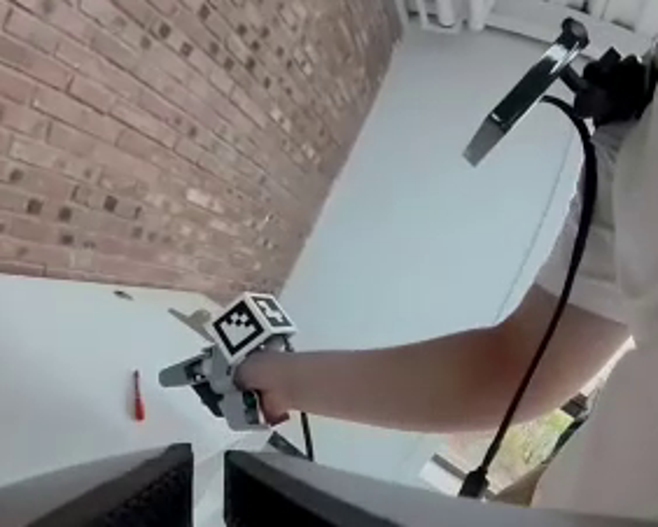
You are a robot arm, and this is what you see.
Now determine: pixel (460,78) or pixel (54,383), which is farther from the camera? -> pixel (460,78)
Now determine: pixel (432,315) or pixel (71,96), which is farther from the camera? -> pixel (432,315)
Now determine: pixel (309,308) or pixel (206,85), which is farther from the camera? -> pixel (309,308)
Estimate the distance between the camera and pixel (465,458). -> 6.8 feet
In the actual world, pixel (309,308) is how far from pixel (54,383)? -> 5.5 feet
